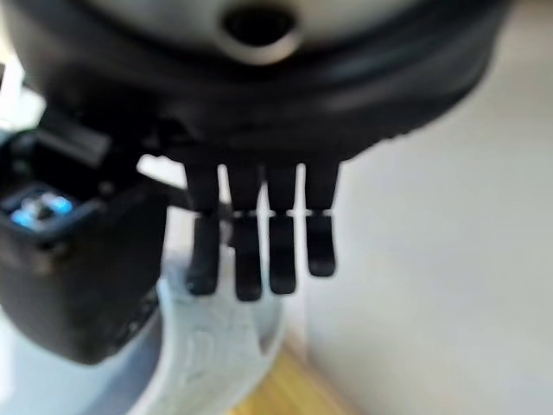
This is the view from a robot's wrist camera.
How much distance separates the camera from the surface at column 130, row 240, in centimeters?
Looks like 7.2 cm.
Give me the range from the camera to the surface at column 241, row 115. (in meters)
I'd estimate 0.051 m.
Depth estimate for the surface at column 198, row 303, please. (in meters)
0.105 m or so.
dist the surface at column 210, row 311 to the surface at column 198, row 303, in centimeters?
About 0.7 cm, straight-line.
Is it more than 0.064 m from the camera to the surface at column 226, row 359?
Yes.
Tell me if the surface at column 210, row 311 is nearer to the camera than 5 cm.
No.
